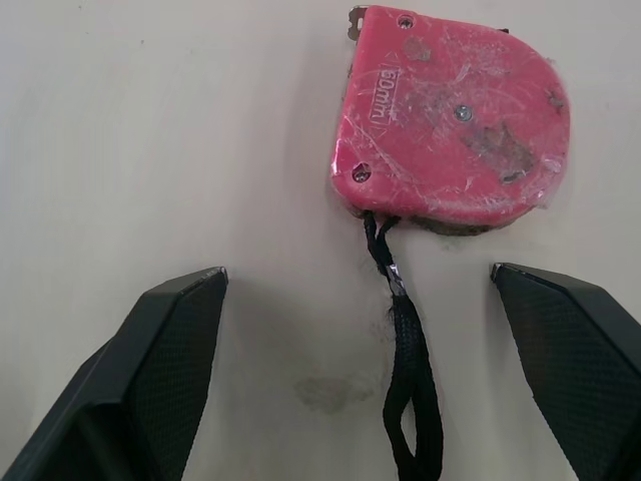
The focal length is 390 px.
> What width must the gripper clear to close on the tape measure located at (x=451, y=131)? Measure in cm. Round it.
6 centimetres
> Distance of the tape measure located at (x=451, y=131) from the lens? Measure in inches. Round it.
4 inches
